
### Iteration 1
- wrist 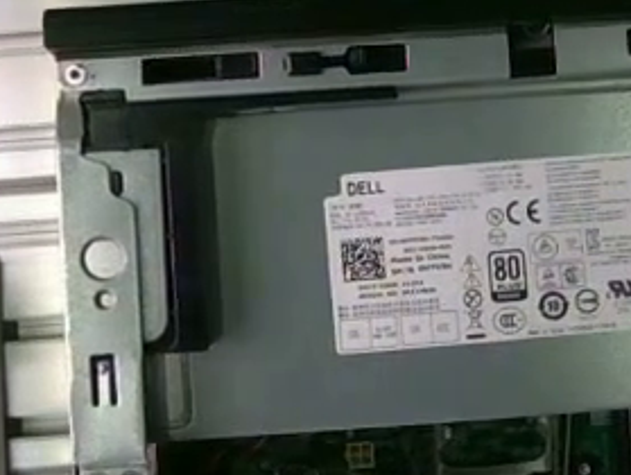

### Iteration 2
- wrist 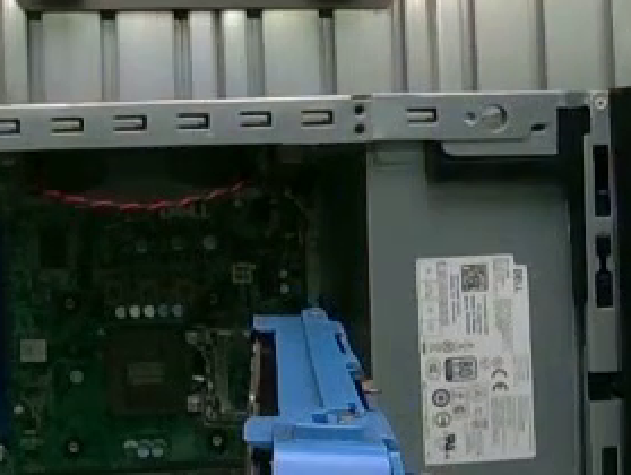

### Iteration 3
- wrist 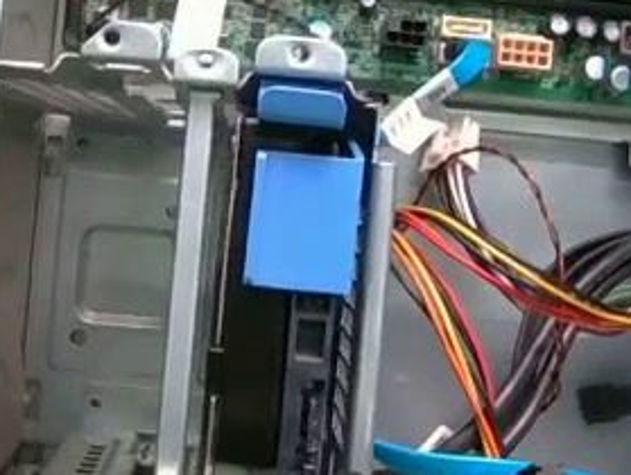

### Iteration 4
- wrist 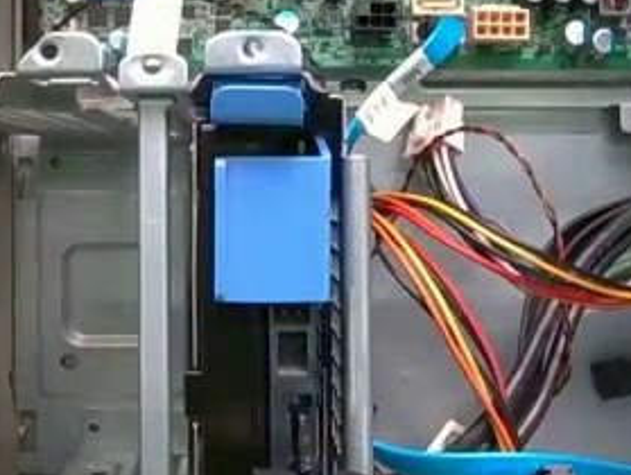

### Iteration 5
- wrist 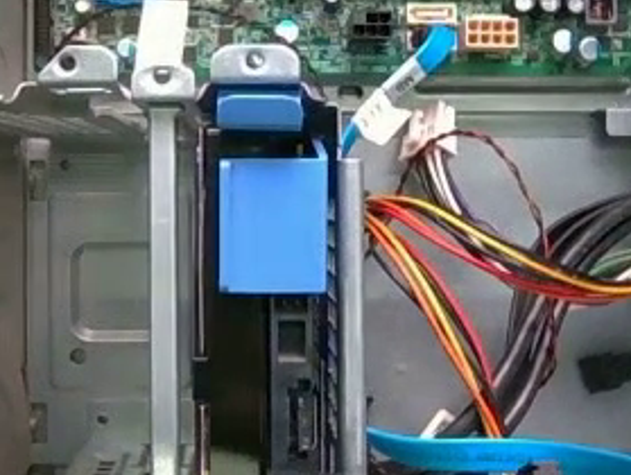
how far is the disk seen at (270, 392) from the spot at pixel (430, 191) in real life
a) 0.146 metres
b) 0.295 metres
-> a
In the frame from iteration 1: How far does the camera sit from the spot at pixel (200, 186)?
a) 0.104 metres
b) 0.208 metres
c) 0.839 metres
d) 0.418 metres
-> b
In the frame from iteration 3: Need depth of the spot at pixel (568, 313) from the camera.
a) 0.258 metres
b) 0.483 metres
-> a
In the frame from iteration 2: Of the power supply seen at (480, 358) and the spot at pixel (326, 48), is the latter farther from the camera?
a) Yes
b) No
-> a
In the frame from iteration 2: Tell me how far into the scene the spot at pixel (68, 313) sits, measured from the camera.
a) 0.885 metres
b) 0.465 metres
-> b
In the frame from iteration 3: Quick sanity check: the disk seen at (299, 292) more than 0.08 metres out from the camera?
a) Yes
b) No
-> a
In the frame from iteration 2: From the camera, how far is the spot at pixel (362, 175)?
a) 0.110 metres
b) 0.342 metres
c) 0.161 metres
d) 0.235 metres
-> b
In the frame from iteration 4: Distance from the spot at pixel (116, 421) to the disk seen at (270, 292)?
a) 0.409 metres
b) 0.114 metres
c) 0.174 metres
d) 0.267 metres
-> c
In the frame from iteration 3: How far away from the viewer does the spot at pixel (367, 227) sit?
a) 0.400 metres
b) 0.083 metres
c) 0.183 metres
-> c
